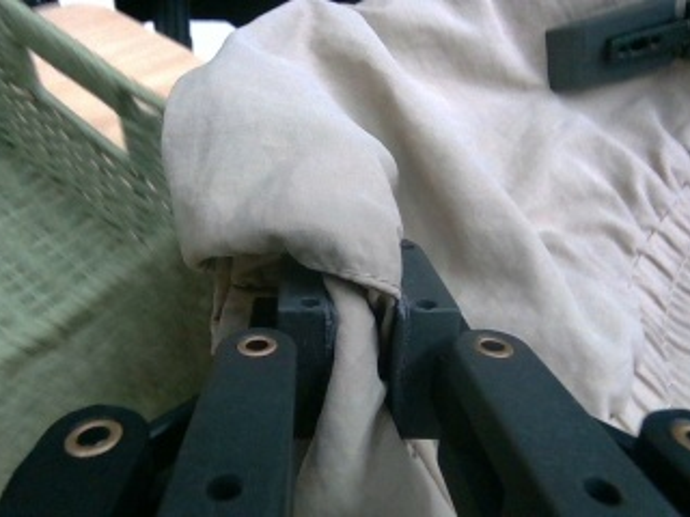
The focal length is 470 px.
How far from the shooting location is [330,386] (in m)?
0.080

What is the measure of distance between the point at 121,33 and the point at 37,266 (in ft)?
0.980

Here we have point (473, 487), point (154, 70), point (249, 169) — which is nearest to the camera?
point (473, 487)

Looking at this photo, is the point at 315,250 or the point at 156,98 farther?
the point at 156,98

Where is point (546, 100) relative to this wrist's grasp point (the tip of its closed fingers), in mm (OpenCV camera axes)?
(82, -72, 83)

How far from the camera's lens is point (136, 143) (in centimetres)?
20.8

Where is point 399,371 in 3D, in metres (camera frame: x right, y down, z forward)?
(0.009, 0.019, 0.081)

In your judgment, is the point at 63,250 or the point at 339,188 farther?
the point at 63,250

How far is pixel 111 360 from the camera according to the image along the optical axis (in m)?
0.226

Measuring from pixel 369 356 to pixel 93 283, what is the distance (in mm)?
224

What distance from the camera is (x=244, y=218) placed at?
0.087m

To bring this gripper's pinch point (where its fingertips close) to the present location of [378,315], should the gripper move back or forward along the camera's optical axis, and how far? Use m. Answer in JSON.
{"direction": "back", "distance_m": 0.026}

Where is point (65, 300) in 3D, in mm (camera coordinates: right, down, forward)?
(-152, 23, 241)

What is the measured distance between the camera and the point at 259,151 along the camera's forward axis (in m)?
0.090

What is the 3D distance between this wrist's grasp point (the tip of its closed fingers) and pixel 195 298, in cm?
17.1

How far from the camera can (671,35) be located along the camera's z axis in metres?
0.177

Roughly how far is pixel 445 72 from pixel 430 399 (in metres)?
0.150

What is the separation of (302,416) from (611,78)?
0.182 m

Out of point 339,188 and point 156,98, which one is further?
point 156,98

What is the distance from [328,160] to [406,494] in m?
0.064

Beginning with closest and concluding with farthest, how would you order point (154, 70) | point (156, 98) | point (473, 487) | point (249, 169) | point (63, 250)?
point (473, 487)
point (249, 169)
point (156, 98)
point (63, 250)
point (154, 70)

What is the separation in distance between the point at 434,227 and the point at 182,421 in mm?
95

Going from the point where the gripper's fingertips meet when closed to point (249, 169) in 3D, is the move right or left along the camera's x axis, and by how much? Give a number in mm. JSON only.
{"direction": "left", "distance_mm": 18}

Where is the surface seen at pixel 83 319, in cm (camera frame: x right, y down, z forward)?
(-13.9, 3.3, 23.6)

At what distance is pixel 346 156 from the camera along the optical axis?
93mm

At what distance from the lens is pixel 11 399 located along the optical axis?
0.662ft

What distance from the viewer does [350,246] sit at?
0.086 meters
